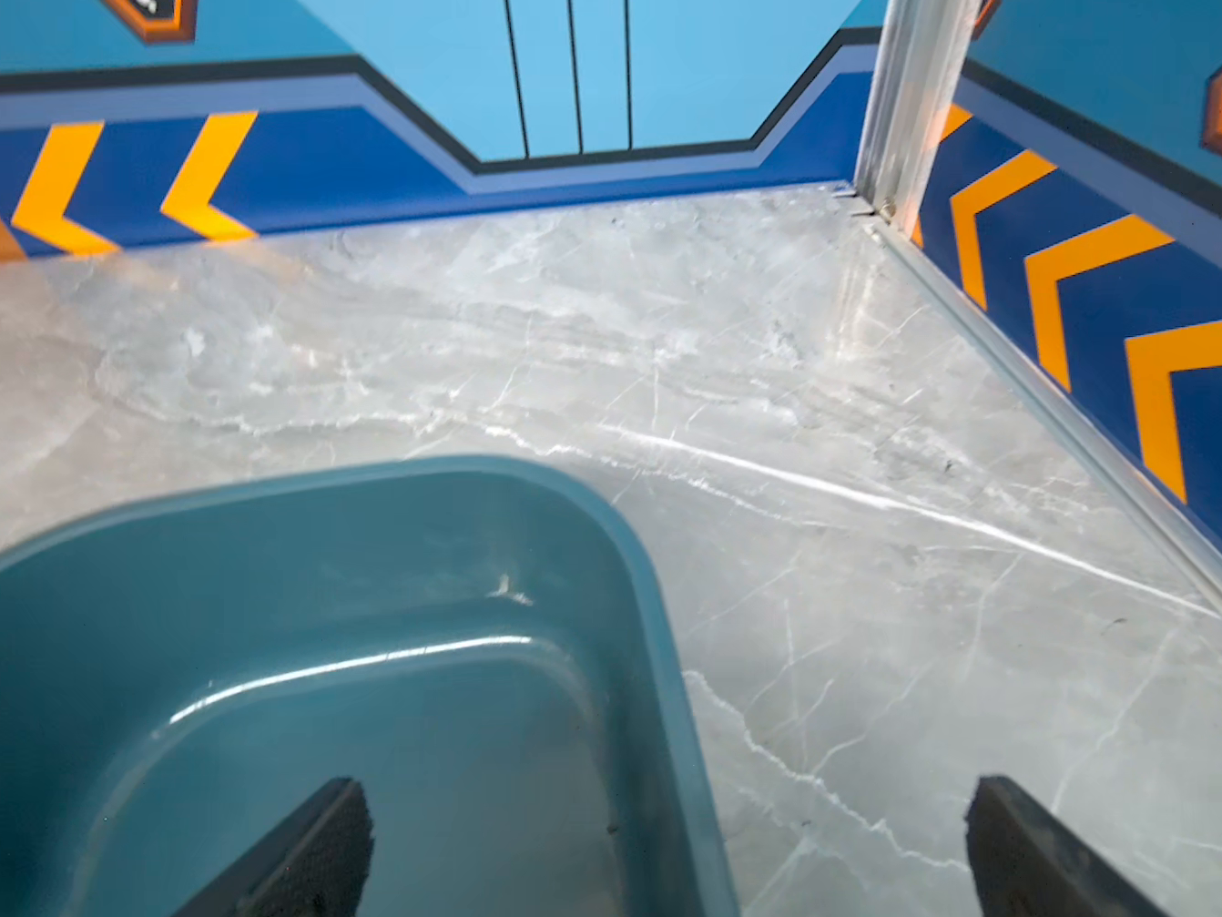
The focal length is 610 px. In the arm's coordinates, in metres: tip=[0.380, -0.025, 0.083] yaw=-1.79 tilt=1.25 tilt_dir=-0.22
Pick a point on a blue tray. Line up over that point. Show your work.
Blue tray: at (397, 625)
Where the gripper would land: (657, 854)
Offset right in the image ≈ -0.077 m
Offset up in the image ≈ 0.066 m
Image right, in the arm's axes = (cos(yaw), sin(yaw)) = (cos(-1.79), sin(-1.79)) = (-0.217, -0.976)
Image up, in the arm's axes = (-sin(yaw), cos(yaw)) = (0.976, -0.217)
Move = offset right × image right + offset up × image up = -0.077 × (-0.217, -0.976) + 0.066 × (0.976, -0.217) = (0.081, 0.061) m
Goal = tip + move = (0.380, -0.025) + (0.081, 0.061) = (0.461, 0.036) m
Distance to move = √(0.081² + 0.061²) = 0.101 m
Lined up before the move (within 0.02 m)? 0.101 ≥ 0.02, so no
